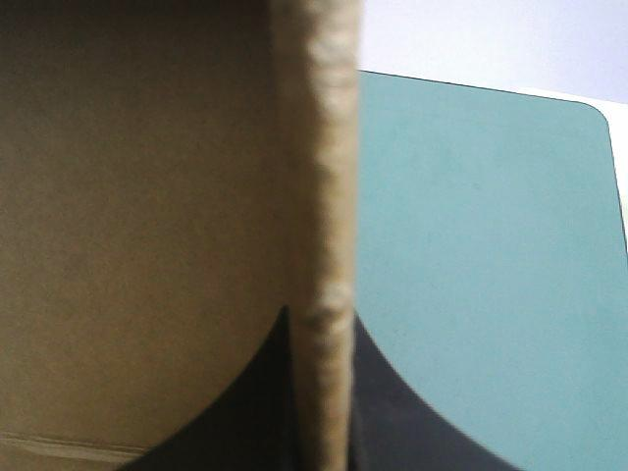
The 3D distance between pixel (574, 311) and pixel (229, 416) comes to 50.0 centimeters.
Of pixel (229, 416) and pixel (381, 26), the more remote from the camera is pixel (381, 26).
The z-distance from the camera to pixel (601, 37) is 62.8 centimeters.
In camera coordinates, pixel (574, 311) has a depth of 48.6 centimeters.
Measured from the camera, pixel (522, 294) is 49.1 centimeters away.
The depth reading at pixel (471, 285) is 49.3 centimeters.
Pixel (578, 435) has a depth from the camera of 43.6 centimeters.
